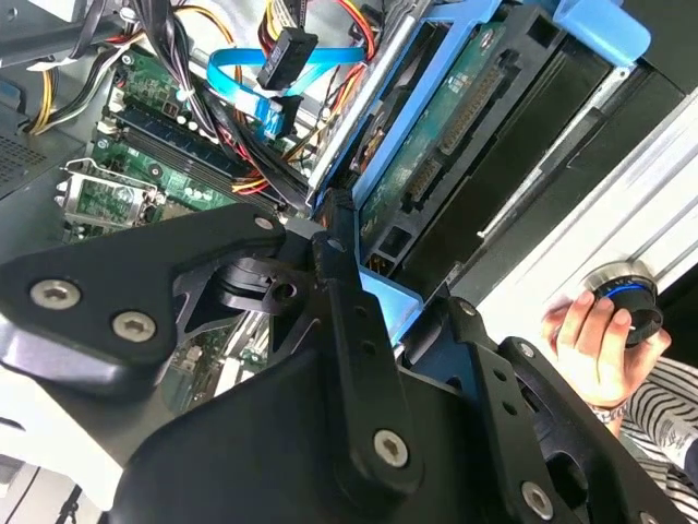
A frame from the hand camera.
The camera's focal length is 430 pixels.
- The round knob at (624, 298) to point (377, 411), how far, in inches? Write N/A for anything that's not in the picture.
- Approx. 16.2 in.
